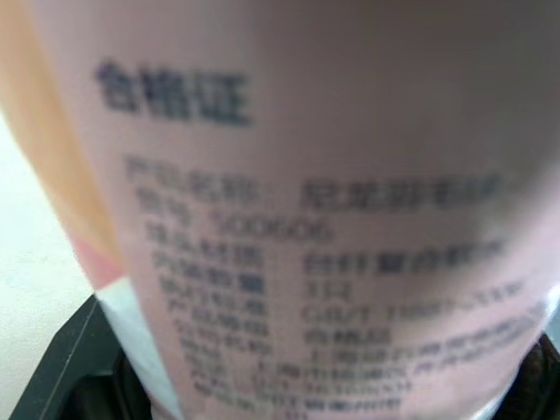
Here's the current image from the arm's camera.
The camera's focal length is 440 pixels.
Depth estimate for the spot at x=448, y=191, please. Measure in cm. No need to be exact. The spot at x=448, y=191 sits 4 cm from the camera.
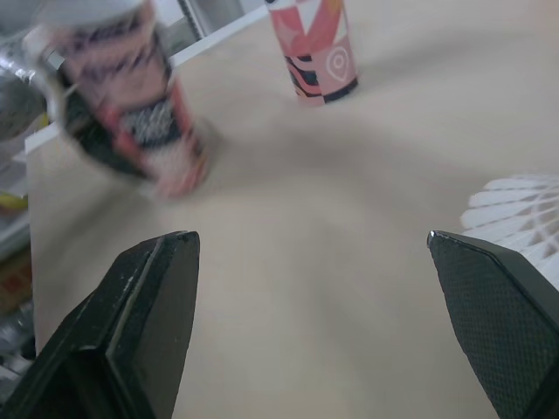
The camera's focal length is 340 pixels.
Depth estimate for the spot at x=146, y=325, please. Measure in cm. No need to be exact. The spot at x=146, y=325 sits 6 cm from the camera.
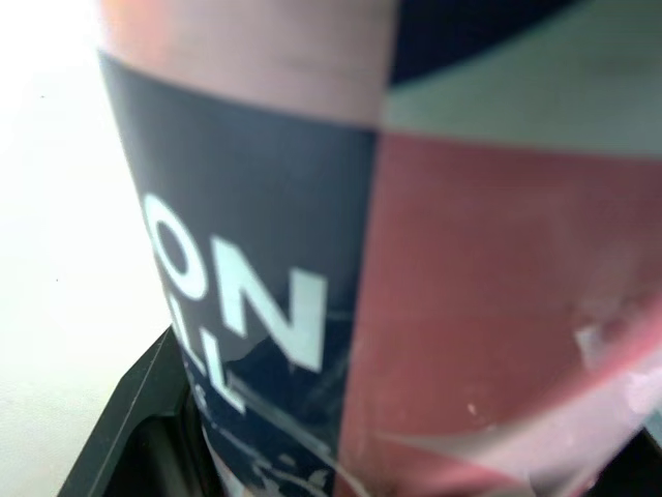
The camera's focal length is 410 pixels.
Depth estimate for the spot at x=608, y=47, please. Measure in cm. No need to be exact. The spot at x=608, y=47 sits 4 cm from the camera.
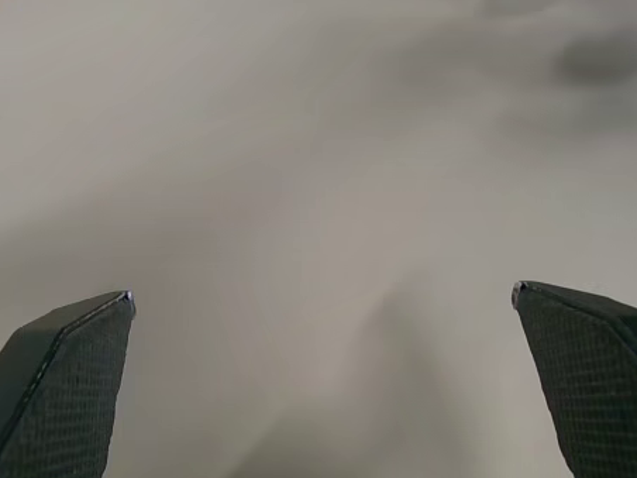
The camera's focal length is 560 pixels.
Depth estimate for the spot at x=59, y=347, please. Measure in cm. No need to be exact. The spot at x=59, y=347 sits 7 cm from the camera.
